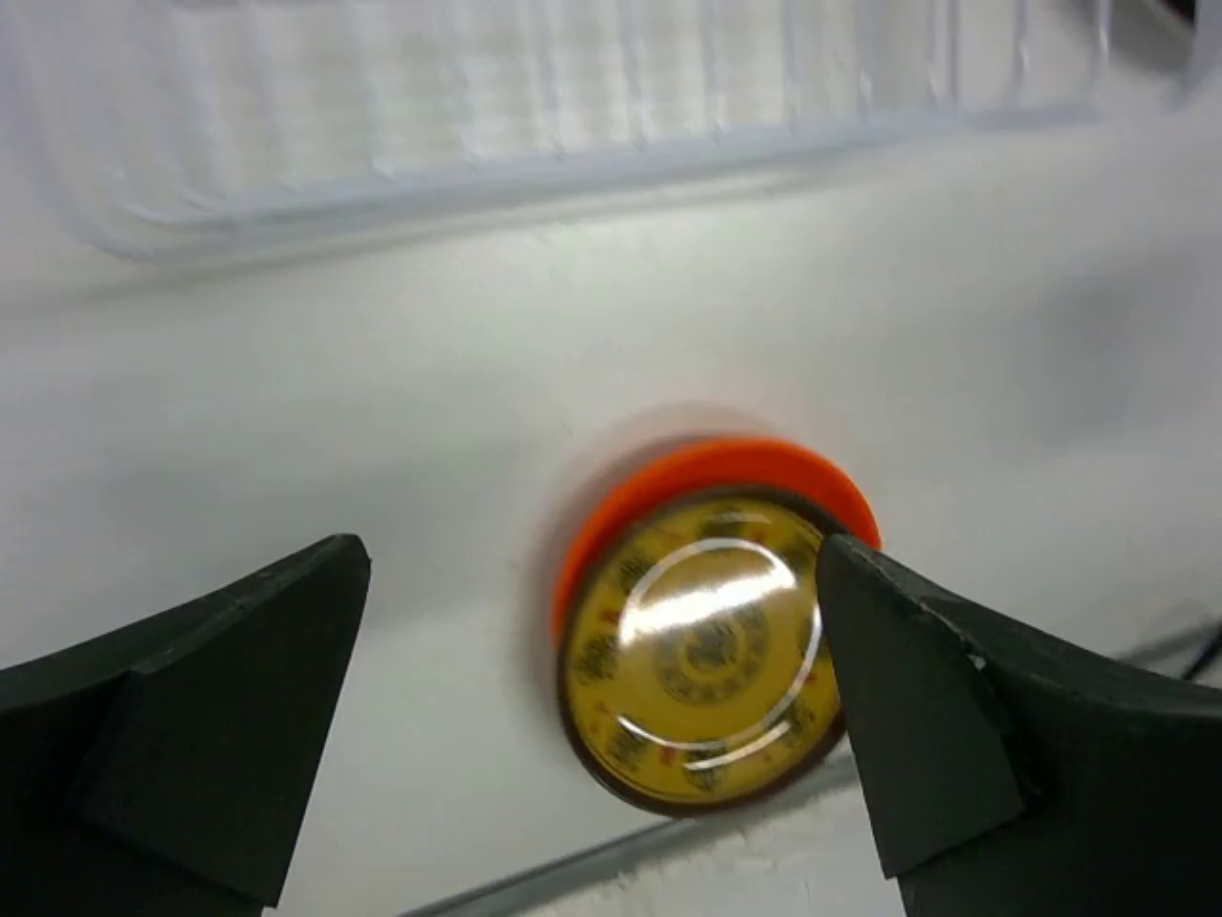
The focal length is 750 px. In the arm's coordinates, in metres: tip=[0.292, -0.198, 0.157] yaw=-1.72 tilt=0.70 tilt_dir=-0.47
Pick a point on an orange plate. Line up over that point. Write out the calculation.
Orange plate: pixel (718, 463)
Where the gripper would land: (499, 426)
Gap right in the image ≈ 0.088 m
Gap up in the image ≈ -0.017 m
Image right, in the arm's axes = (cos(yaw), sin(yaw)) = (cos(-1.72), sin(-1.72)) = (-0.149, -0.989)
Image up, in the arm's axes = (-sin(yaw), cos(yaw)) = (0.989, -0.149)
Move = gap right × image right + gap up × image up = 0.088 × (-0.149, -0.989) + (-0.017) × (0.989, -0.149) = (-0.030, -0.084) m
Goal = tip + move = (0.292, -0.198) + (-0.030, -0.084) = (0.262, -0.282) m
Length of the move = √((-0.030)² + (-0.084)²) = 0.089 m
Lined up to begin with (within 0.02 m)? 0.089 ≥ 0.02, so no
